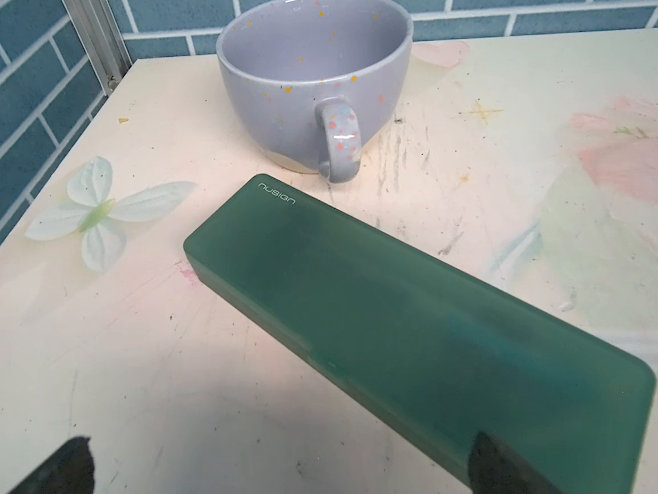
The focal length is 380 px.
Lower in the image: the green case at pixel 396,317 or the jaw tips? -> the jaw tips
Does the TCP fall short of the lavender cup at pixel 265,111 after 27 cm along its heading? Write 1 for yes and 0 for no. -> 0
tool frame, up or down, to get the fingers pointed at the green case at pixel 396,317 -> down
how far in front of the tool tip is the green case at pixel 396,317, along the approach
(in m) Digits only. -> 0.075
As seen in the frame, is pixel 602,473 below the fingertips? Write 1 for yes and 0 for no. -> 1
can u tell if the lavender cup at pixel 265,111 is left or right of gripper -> left
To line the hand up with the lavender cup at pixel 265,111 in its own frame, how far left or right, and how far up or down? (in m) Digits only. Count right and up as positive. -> (-0.010, 0.037)
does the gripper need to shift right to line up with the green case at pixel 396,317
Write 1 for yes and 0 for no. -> 1
